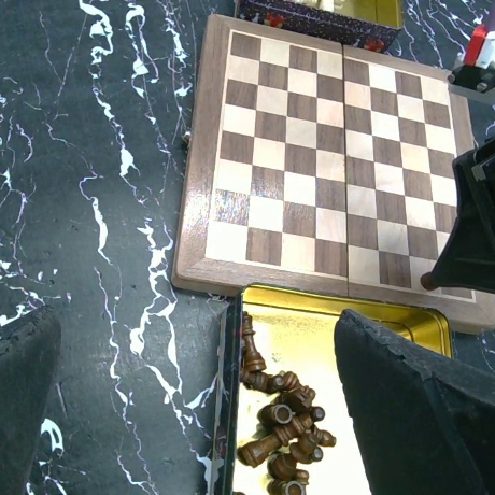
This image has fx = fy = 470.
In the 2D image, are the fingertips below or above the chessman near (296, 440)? In the 2D image, the fingertips are above the chessman near (296, 440).
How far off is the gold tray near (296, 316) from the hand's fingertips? About 252mm straight-line.
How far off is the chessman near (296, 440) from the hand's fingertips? About 223mm straight-line.
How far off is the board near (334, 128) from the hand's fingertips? About 351mm straight-line.
